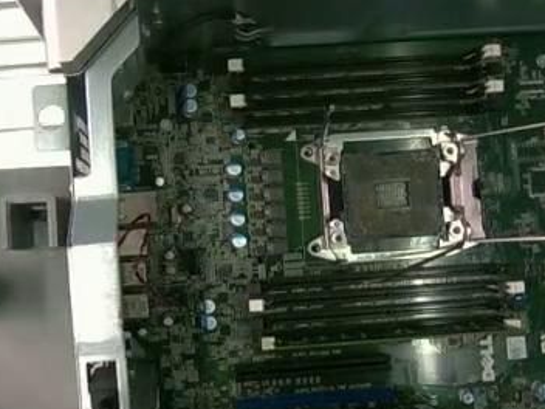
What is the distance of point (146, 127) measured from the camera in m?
0.354

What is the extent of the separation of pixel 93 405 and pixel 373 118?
24.3 centimetres

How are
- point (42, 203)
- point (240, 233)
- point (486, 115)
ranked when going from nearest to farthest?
1. point (42, 203)
2. point (240, 233)
3. point (486, 115)

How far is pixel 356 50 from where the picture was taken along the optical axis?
374mm

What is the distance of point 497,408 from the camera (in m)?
0.378

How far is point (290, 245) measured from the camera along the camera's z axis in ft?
1.190

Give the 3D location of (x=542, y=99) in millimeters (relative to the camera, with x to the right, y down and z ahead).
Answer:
(160, -63, 393)

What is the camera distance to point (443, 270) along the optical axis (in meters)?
0.375

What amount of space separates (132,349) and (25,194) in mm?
103

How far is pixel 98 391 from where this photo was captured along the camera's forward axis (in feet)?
0.648

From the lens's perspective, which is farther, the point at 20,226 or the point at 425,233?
the point at 425,233

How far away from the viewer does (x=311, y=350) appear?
0.361 metres

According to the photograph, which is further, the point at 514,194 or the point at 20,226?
the point at 514,194

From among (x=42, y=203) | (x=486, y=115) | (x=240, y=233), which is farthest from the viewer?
(x=486, y=115)

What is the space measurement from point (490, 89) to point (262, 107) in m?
0.130

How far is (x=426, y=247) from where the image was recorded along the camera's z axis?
14.73 inches

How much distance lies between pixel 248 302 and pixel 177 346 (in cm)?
5.1

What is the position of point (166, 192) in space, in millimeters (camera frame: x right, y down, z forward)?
(-62, -7, 353)

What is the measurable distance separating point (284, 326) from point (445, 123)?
154 mm

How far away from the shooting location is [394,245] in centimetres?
37.1

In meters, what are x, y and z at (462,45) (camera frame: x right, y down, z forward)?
(0.112, -0.095, 0.385)

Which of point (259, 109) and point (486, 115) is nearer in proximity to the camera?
point (259, 109)

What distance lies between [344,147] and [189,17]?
122 millimetres
